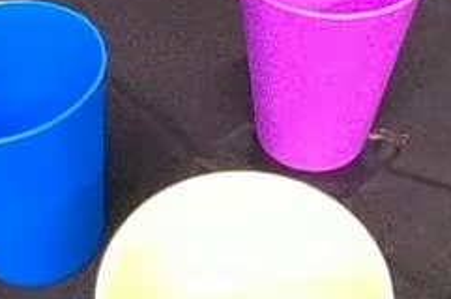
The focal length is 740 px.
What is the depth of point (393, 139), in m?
0.298
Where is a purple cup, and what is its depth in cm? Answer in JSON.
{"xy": [328, 32], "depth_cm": 22.8}
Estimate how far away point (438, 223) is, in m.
0.268
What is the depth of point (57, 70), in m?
0.246
